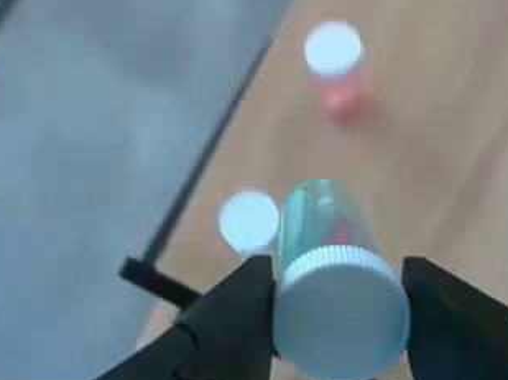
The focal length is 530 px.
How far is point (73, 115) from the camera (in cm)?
153.5
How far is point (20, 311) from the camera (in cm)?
139.7
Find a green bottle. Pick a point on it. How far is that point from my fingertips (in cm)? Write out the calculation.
Where the fingertips would meet: at (347, 283), depth ~ 11.0 cm
Green bottle: at (332, 280), depth ~ 9.1 cm
Ahead = object depth - fingertip depth = 9.1 - 11.0 = -1.9 cm
Right of the fingertips ~ -0.4 cm
Down from the fingertips ~ -0.4 cm
Distance = sqrt(ahead**2 + right**2 + down**2) = sqrt((-1.9)**2 + (-0.4)**2 + (-0.4)**2) = 2.0 cm
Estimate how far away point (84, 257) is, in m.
1.412
